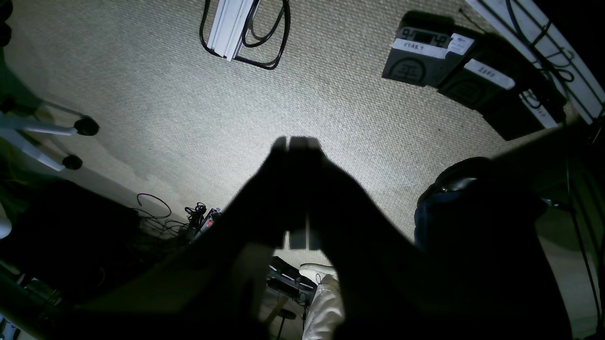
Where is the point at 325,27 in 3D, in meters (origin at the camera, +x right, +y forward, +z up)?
(0.048, 0.543, 0.300)

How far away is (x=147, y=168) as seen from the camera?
117.6 centimetres

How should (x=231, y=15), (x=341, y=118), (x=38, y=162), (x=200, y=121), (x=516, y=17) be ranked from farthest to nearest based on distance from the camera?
(x=38, y=162) → (x=200, y=121) → (x=341, y=118) → (x=231, y=15) → (x=516, y=17)

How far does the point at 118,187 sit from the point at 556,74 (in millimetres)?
1757

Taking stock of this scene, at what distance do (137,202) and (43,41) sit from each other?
0.926 meters

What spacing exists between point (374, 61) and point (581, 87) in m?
0.361

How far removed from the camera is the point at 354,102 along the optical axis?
65.4cm

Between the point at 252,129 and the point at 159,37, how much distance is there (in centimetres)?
33.8

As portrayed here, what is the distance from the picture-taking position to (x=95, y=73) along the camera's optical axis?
32.58 inches

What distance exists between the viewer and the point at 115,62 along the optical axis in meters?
0.770

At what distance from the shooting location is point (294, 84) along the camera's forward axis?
2.170 feet

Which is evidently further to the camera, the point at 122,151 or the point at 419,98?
the point at 122,151

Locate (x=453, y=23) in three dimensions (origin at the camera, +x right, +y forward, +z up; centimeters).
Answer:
(27.7, 47.2, 27.0)

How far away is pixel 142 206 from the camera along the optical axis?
1498 mm

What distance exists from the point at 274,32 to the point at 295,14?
2.41 inches

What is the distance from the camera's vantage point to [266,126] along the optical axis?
0.794 metres

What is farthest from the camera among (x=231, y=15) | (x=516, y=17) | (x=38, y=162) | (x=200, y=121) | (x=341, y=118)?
(x=38, y=162)

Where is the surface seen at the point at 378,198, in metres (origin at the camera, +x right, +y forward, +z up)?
(0.261, 0.902, -0.096)

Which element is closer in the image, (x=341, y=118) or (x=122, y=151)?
(x=341, y=118)

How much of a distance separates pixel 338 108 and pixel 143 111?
686 millimetres

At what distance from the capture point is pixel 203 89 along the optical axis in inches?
29.64

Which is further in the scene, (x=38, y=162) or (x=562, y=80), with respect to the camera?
(x=38, y=162)

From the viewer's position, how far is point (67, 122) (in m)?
1.072
